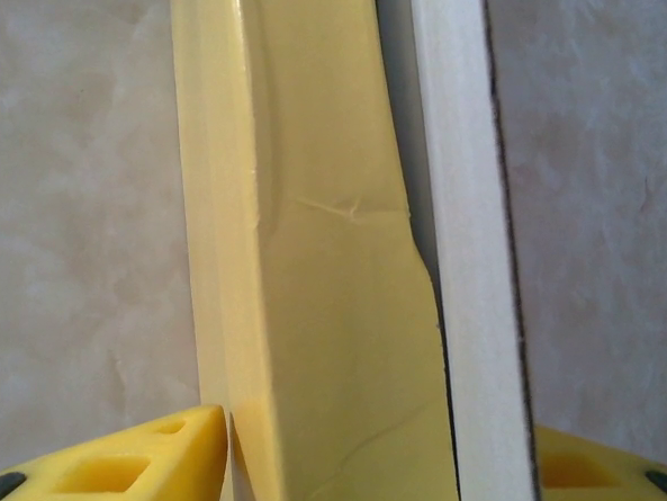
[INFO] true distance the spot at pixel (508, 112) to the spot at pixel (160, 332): 9.2 inches.
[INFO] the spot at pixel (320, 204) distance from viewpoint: 2.6 inches.
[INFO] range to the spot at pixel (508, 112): 10.7 inches.
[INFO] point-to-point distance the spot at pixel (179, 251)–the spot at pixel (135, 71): 3.0 inches.
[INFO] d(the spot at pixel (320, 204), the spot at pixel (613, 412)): 12.3 inches.
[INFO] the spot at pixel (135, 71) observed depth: 7.1 inches.
